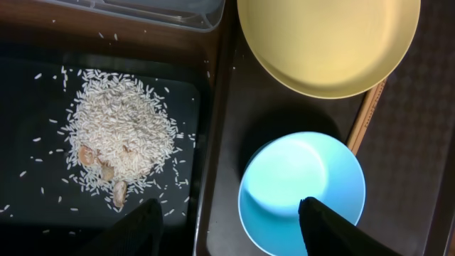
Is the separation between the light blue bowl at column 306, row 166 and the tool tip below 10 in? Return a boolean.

True

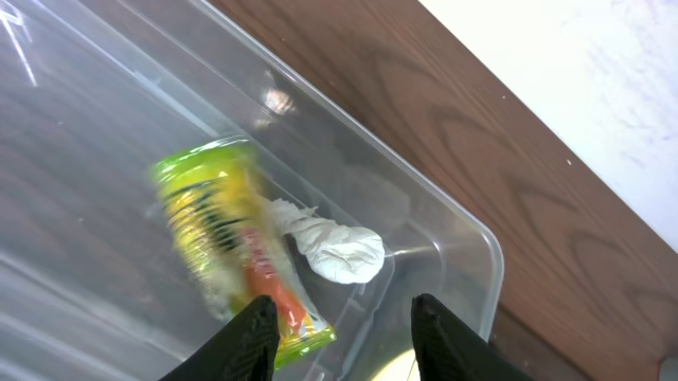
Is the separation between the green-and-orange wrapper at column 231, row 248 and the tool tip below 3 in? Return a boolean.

False

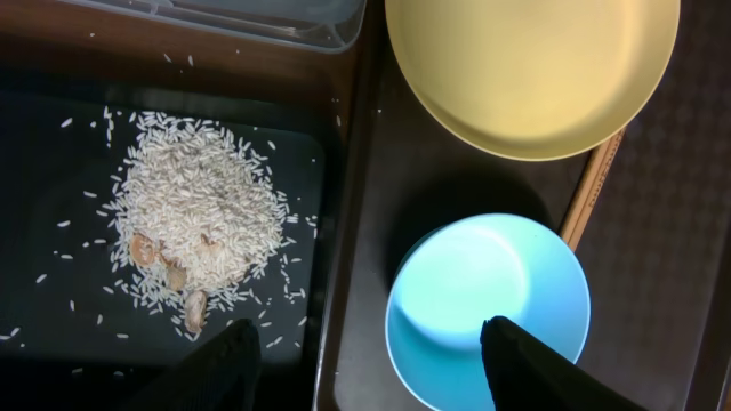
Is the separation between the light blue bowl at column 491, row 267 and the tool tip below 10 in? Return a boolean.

True

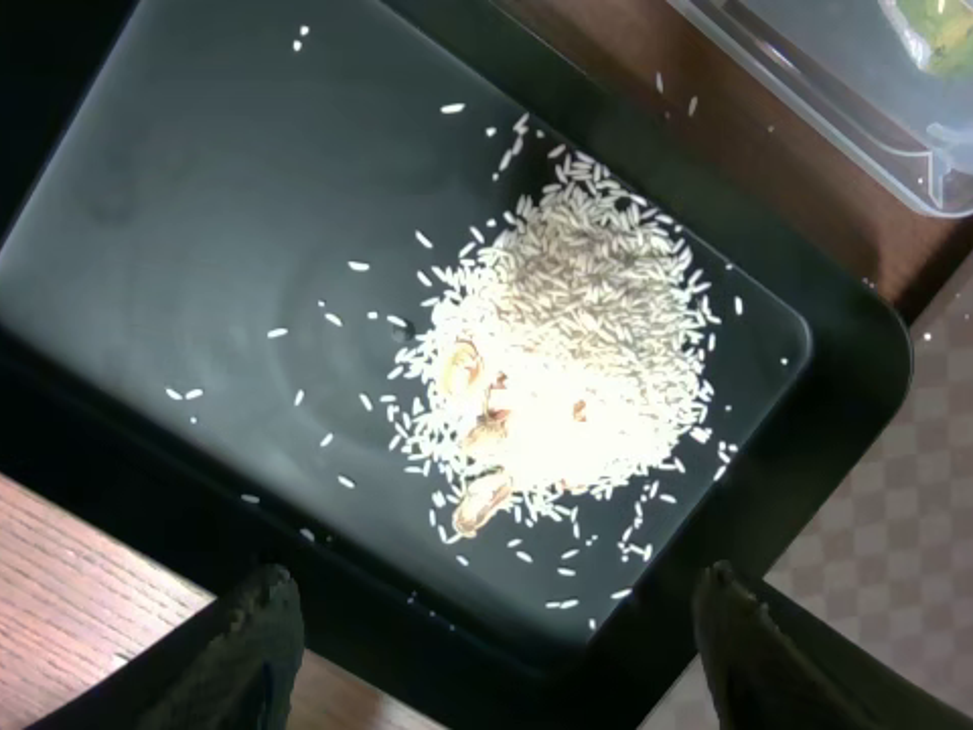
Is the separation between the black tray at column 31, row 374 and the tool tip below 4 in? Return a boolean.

False

